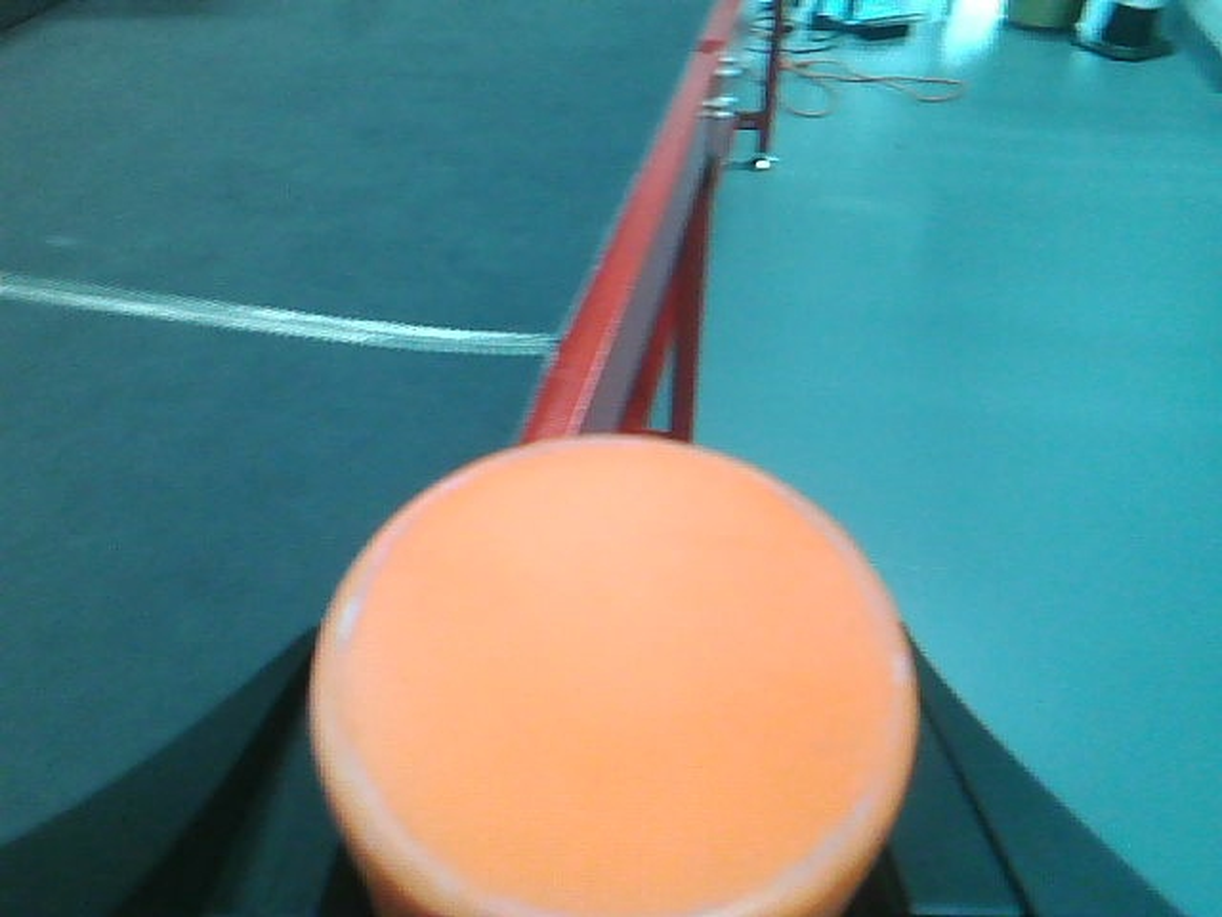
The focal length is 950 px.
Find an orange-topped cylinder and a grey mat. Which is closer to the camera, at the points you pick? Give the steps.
Orange-topped cylinder: pixel (611, 660), depth ≈ 8.4 cm
Grey mat: pixel (289, 172), depth ≈ 91.8 cm
Compare the depths: 8.4 < 91.8
Answer: orange-topped cylinder
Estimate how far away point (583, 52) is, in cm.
111.4
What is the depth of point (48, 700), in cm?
43.6
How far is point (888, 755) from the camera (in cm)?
7.6
